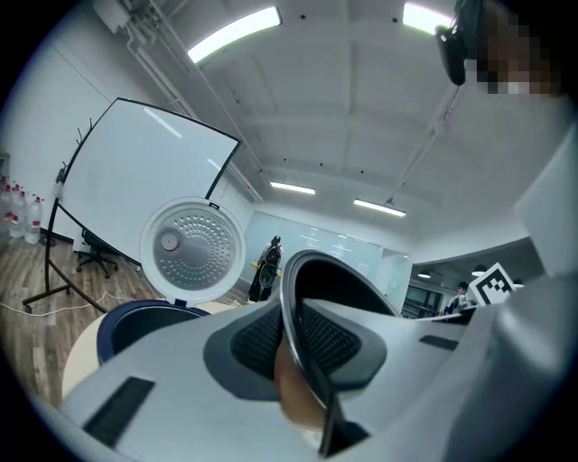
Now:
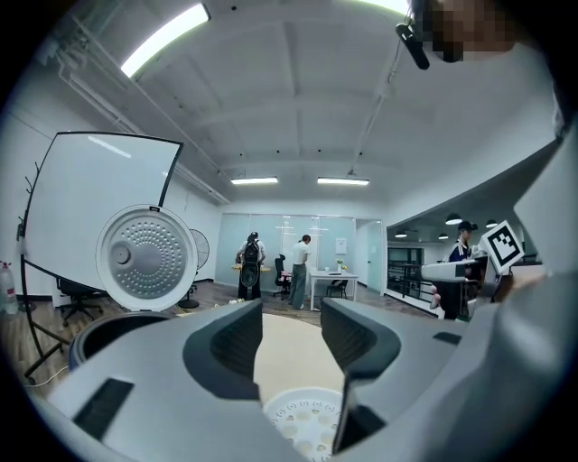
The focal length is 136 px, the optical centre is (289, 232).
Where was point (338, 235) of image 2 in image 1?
[361, 260]
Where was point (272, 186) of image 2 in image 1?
[308, 196]
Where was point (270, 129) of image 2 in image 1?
[319, 141]
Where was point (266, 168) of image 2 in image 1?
[307, 178]
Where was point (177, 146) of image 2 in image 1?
[235, 143]
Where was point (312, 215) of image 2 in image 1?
[340, 233]
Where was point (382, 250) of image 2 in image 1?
[402, 286]
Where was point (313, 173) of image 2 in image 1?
[352, 193]
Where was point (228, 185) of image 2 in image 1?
[266, 185]
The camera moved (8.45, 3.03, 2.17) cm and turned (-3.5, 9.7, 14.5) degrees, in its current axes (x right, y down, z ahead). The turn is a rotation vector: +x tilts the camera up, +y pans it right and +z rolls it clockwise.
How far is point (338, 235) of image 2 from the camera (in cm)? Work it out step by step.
In image 1: (361, 260)
Lens distortion: too large to triangulate
Depth by eye ≈ 388.2 cm
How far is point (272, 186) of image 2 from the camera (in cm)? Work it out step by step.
In image 1: (308, 196)
Lens distortion: small
With the camera's turn undone = (308, 196) rotated by (3.5, -9.7, -14.5) degrees = (274, 186)
Parallax in x = 274 - 272 = 2 px, too small to triangulate
Depth by eye ≈ 441.7 cm
